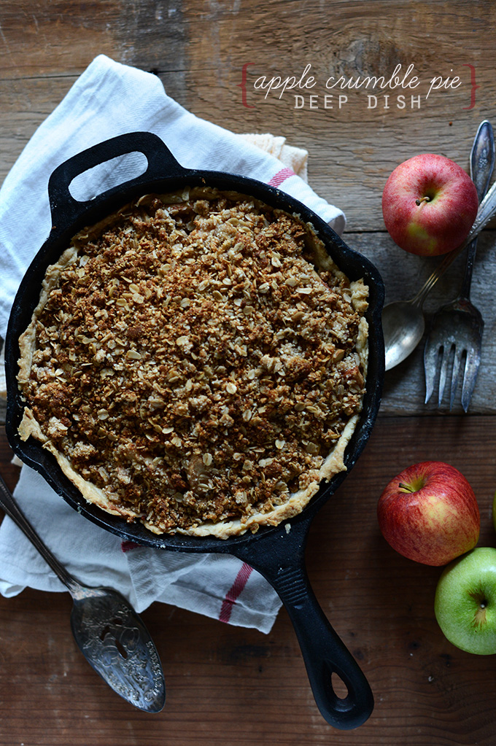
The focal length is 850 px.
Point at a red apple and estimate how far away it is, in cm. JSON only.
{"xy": [429, 513], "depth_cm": 62.7}
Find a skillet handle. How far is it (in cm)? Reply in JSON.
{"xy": [311, 627], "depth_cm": 57.4}
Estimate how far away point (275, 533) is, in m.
0.58
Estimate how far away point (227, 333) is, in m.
0.58
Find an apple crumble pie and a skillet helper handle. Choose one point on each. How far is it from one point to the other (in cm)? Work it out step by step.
Apple crumble pie: pixel (197, 362), depth ≈ 58.0 cm
Skillet helper handle: pixel (101, 156), depth ≈ 59.4 cm
Offset across the image ≈ 16.0 cm
Depth offset = 59.4 − 58.0 = 1.4 cm
Total distance = √(offset across the image² + depth offset²) = √(16.0² + 1.4²) = 16.1 cm
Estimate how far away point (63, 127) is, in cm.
67.5
